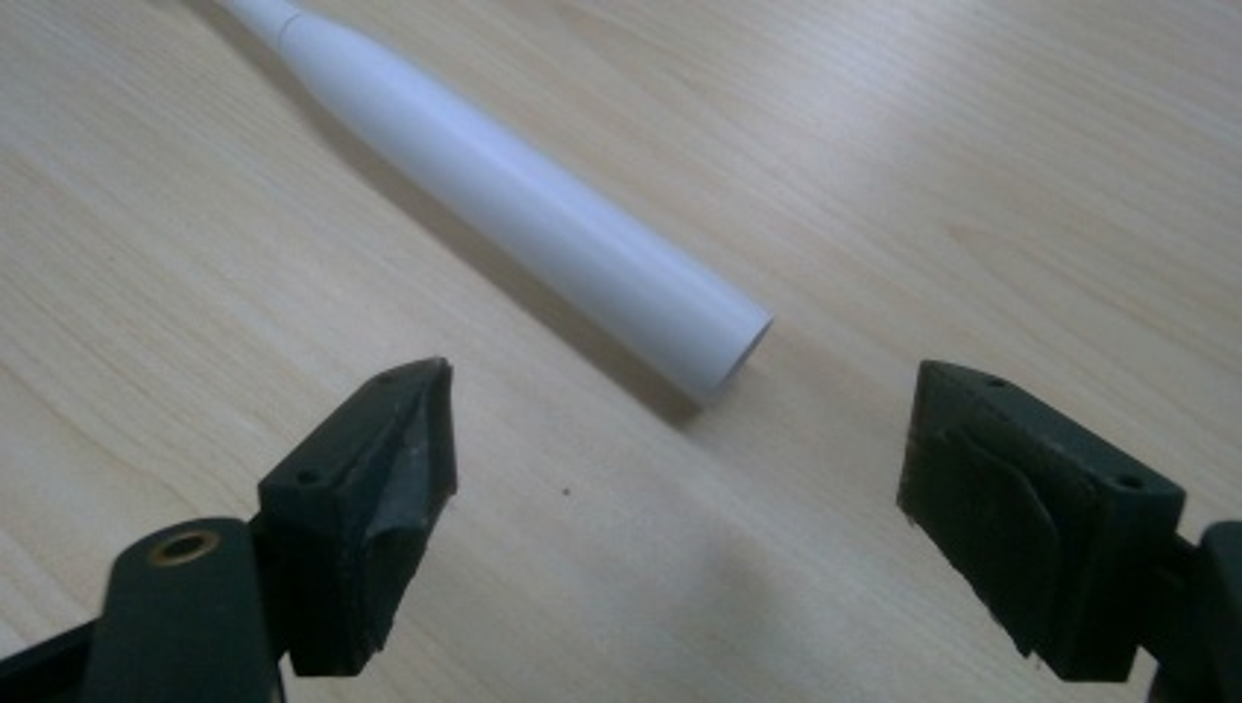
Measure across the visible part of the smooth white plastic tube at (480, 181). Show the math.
True size ≈ 2.3 cm
Endpoints: (457, 212), (515, 138)
Apparent size = √((515 - 457)² + (212 - 138)²) = 94 px
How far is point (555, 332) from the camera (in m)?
0.162
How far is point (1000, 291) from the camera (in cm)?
19.1
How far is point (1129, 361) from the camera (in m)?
0.186
